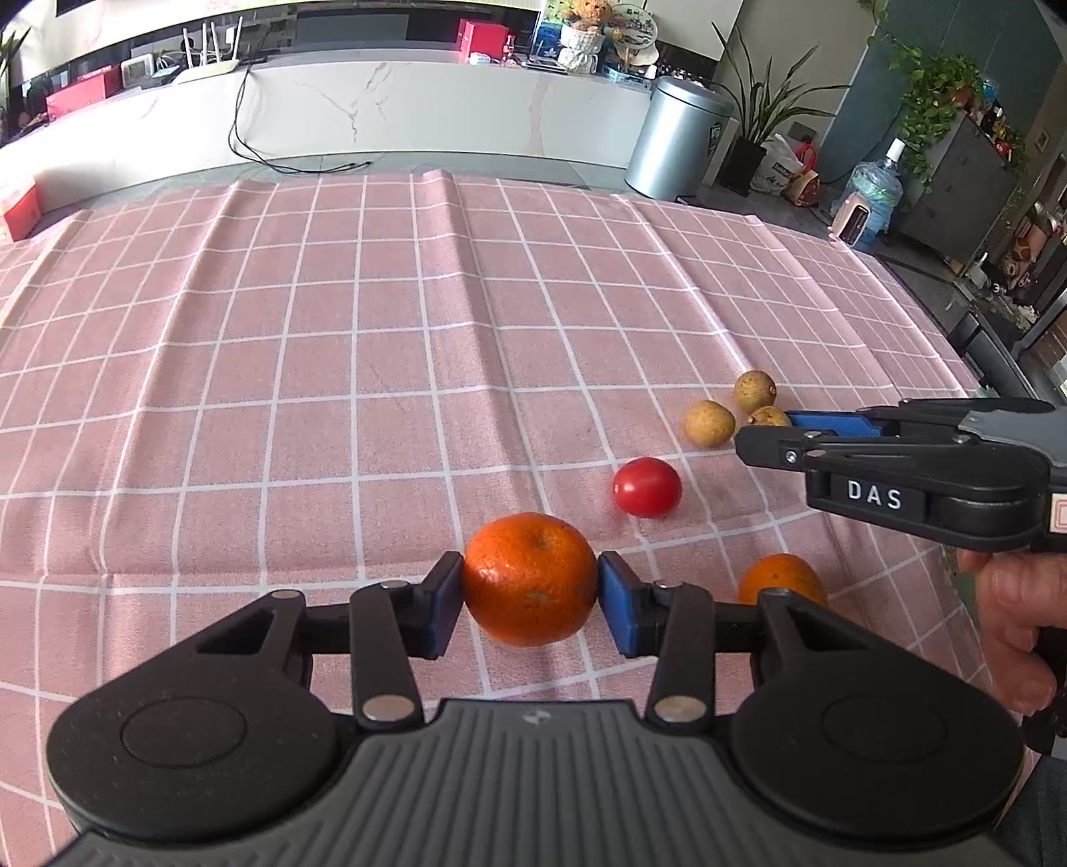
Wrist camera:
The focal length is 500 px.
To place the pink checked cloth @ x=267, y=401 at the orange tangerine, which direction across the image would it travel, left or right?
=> Right
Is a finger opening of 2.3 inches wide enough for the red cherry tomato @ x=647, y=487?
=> Yes
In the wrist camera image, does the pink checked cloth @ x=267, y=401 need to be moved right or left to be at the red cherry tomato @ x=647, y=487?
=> Right
